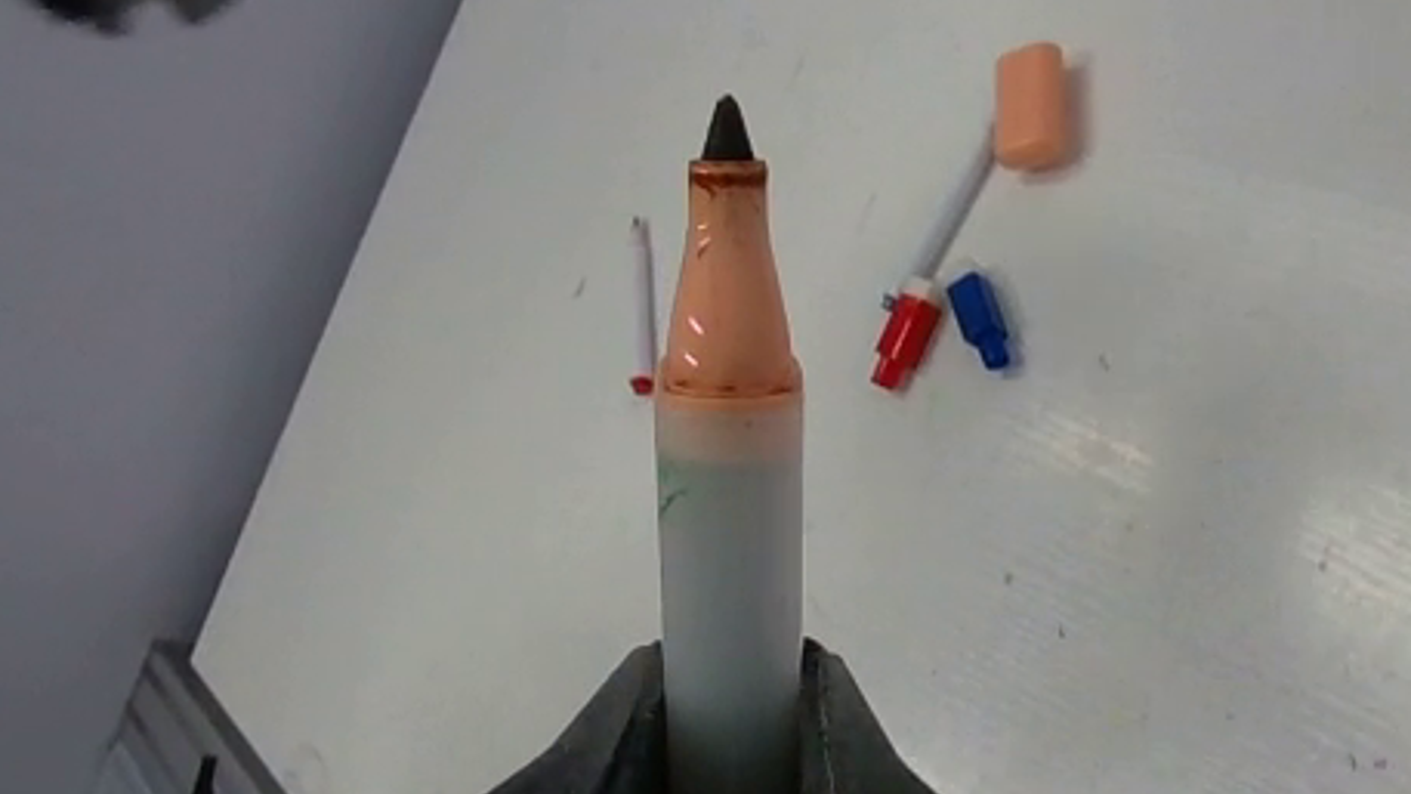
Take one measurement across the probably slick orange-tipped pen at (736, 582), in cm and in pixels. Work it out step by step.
Physical size ≈ 1.4 cm
Endpoints: (662, 582), (801, 582)
Size in pixels = 801 − 662 = 139 px
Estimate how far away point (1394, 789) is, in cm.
31.0
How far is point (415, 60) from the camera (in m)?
0.755
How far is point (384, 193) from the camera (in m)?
0.719
